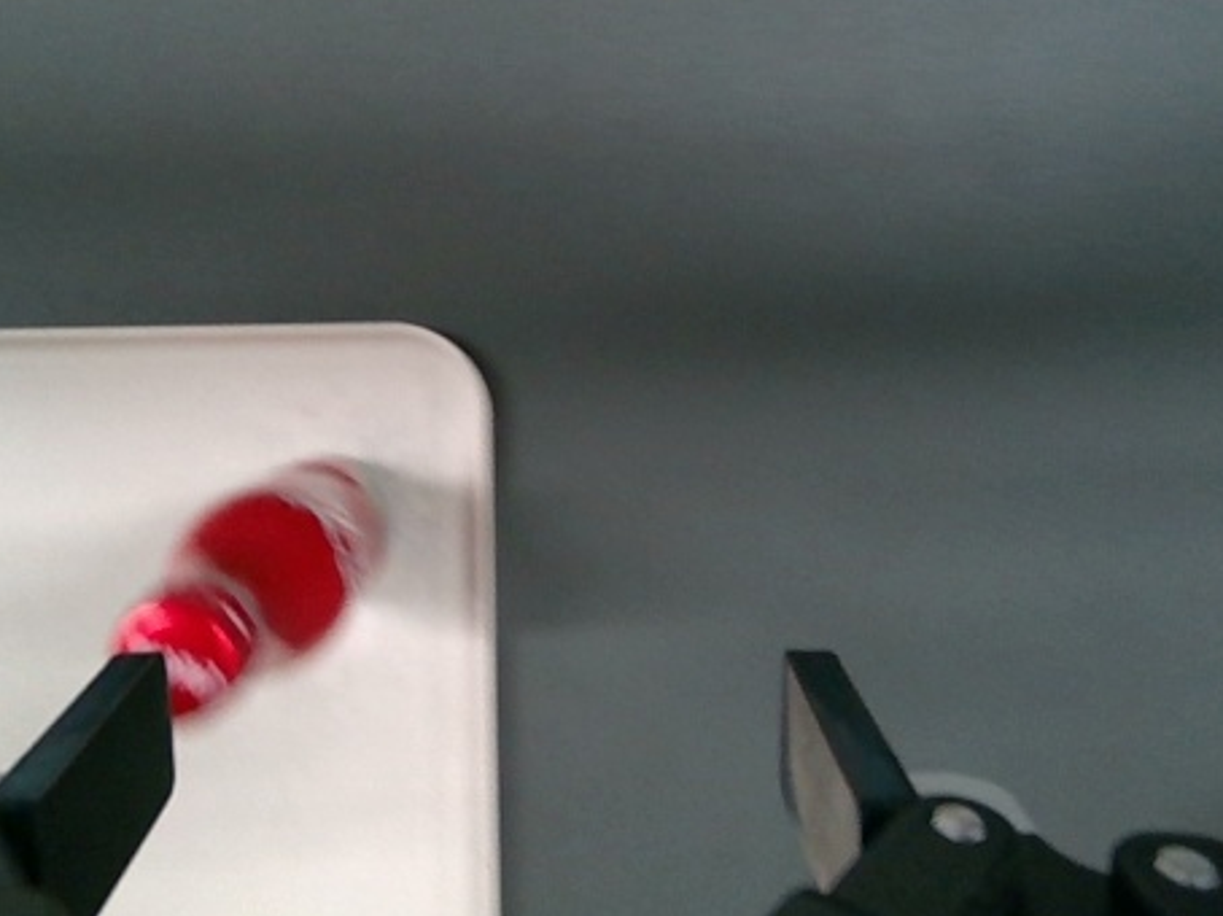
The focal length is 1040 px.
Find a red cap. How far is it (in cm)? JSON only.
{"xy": [203, 631], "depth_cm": 25.6}
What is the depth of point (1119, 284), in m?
0.417
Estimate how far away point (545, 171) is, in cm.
40.7
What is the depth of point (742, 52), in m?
0.415
